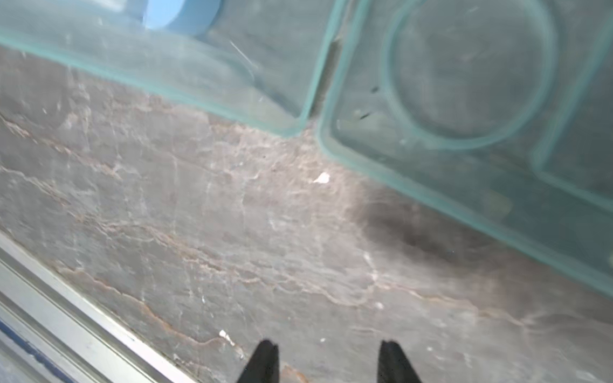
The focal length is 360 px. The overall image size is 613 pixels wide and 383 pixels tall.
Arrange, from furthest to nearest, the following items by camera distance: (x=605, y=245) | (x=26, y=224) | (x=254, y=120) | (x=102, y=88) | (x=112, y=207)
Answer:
(x=26, y=224) > (x=112, y=207) > (x=102, y=88) > (x=254, y=120) > (x=605, y=245)

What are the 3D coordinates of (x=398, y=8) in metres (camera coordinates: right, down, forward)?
(0.029, -0.054, 0.108)

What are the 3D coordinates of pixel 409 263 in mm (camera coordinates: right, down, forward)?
(38, 24, 134)

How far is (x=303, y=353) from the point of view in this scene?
16.6 centimetres

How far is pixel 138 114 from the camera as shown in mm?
162

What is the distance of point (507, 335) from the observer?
0.128m

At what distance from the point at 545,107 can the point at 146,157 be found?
0.157 m

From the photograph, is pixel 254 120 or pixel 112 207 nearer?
pixel 254 120

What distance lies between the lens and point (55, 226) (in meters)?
0.207

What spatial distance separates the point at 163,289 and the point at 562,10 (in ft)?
0.633

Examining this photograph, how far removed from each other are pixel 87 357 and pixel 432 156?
0.217 m

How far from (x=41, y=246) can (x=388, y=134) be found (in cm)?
20.3

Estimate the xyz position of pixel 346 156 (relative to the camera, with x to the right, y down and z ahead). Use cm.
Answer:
(1.5, -1.2, 13.0)

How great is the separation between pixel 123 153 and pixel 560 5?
17.6cm

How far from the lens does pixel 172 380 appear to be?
0.661 feet

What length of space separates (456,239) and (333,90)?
65mm

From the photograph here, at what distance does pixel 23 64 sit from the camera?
179 mm

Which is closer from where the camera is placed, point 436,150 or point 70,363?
point 436,150

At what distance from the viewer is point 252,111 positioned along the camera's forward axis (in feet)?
0.459

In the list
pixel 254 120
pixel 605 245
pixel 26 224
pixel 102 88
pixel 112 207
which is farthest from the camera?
pixel 26 224

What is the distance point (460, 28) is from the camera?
0.338ft

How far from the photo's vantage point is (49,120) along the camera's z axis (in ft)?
0.604

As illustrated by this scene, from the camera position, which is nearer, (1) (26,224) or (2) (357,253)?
(2) (357,253)
